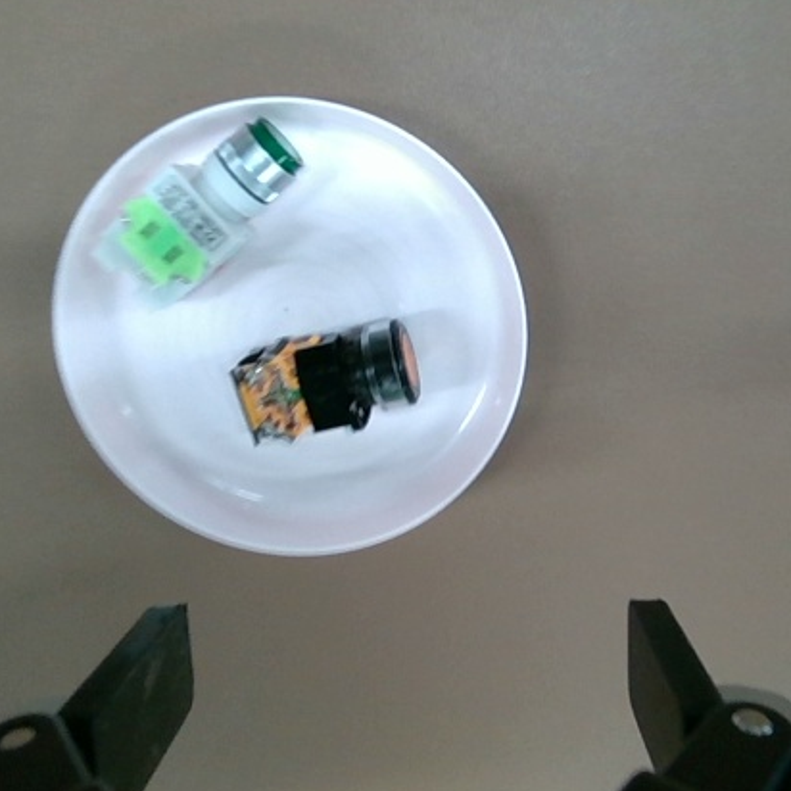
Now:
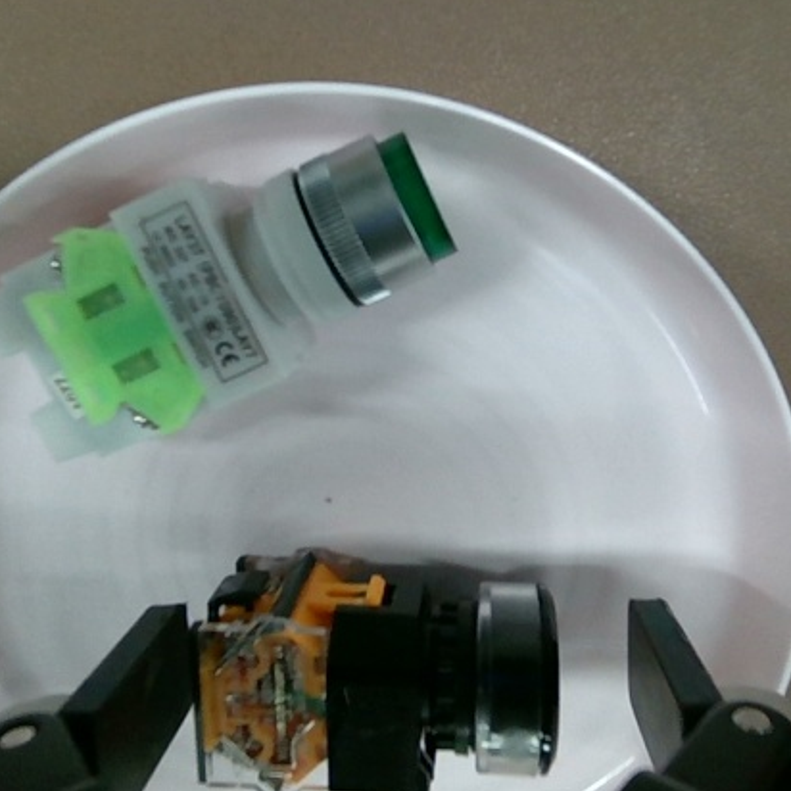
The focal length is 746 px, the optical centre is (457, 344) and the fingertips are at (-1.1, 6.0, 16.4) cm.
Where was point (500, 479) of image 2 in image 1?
[367, 277]
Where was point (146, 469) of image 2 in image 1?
[194, 314]
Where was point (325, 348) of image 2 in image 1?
[260, 230]
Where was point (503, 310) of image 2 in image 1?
[344, 191]
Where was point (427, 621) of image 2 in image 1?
[340, 347]
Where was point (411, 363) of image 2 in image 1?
[306, 228]
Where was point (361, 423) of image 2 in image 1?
[291, 265]
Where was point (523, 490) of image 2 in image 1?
[381, 280]
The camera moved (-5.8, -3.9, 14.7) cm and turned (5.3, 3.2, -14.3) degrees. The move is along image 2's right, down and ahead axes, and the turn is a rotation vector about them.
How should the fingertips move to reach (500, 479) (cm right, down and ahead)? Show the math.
In image 1: (367, 277)
Lens distortion: small
Corrected for the turn = (367, 277) rotated by (-5.3, -3.2, 14.3) degrees = (336, 320)
Disparity in x = 336 - 500 = -164 px
Pixels from centre = 336 - 457 = -121 px
Depth = (focal length * move right - pixels from centre * move ahead) / disparity = (746 * (-5.8) - (-121) * 14.7) / (-164) = (-4326.8 - (-1778.7)) / (-164) = -2548.1 / (-164) = 15.5 cm
Right of the camera = (x - centre x) * depth / focal length = (500 - 457) * 15.5 / 746 = 0.9 cm
Down from the camera = (y - centre y) * depth / focal length = (479 - 344) * 15.5 / 746 = 2.8 cm
Offset = (right, down, depth) - fingertips = (0.9, 2.8, 15.5) - (-1.1, 6.0, 16.4) = (2.0, -3.2, -0.9) cm
Between the fingers? no
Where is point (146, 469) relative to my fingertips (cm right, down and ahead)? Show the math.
In image 1: (194, 314)
Lens distortion: small
Corrected for the turn = (194, 314) rotated by (-5.3, -3.2, 14.3) degrees = (155, 312)
Disparity in y = 312 - 469 = -157 px
Pixels from centre = 312 - 344 = -32 px
Depth = (focal length * move down - pixels from centre * move ahead) / disparity = (746 * (-3.9) - (-32) * 14.7) / (-157) = (-2909.4 - (-470.4)) / (-157) = -2439 / (-157) = 15.5 cm
Right of the camera = (x - centre x) * depth / focal length = (146 - 457) * 15.5 / 746 = -6.5 cm
Down from the camera = (y - centre y) * depth / focal length = (469 - 344) * 15.5 / 746 = 2.6 cm
Offset = (right, down, depth) - fingertips = (-6.5, 2.6, 15.5) - (-1.1, 6.0, 16.4) = (-5.4, -3.4, -0.9) cm
Between the fingers? no
